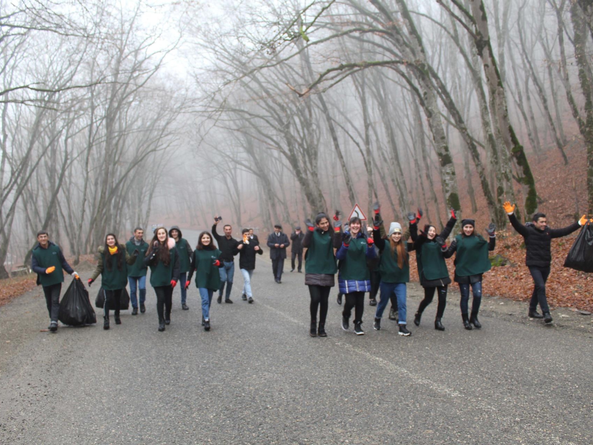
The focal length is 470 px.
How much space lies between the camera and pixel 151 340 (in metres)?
7.37

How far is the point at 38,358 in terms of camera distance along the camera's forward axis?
22.1 ft

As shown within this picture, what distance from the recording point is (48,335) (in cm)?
822

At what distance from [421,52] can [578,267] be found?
26.8 ft

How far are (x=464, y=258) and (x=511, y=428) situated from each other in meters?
3.67

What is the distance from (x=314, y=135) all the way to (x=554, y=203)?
40.1ft

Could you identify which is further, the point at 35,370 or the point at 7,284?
the point at 7,284

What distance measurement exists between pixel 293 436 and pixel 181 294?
746 cm

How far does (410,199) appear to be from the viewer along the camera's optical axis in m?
32.7

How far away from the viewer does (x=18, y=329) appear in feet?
29.8

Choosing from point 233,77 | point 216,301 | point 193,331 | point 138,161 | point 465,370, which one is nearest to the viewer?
point 465,370

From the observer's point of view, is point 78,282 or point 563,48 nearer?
point 78,282

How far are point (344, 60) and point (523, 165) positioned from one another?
21.4 ft

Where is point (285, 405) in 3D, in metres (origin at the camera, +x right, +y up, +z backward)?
(-0.10, -1.72, -4.39)

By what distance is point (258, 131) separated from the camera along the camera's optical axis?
969 inches

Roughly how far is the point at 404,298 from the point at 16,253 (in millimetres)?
58299

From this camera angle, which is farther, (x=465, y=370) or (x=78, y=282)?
(x=78, y=282)

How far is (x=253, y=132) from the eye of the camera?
37.2m

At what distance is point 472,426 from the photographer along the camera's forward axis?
3.74 m

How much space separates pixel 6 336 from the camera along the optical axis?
8451 mm

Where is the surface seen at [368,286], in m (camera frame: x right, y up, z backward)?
(1.06, -0.95, -6.92)

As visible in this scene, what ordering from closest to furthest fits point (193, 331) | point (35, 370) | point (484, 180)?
point (35, 370) → point (193, 331) → point (484, 180)

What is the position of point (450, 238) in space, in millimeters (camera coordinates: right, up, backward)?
(5389, -564, -16322)
